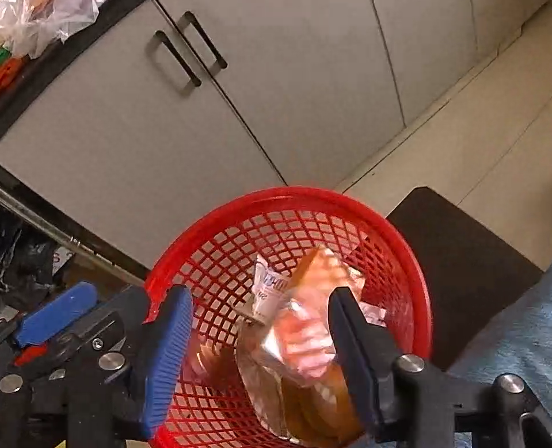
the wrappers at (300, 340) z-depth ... 238 mm
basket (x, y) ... (219, 242)
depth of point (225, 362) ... 304 mm
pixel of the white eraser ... can't see any white eraser
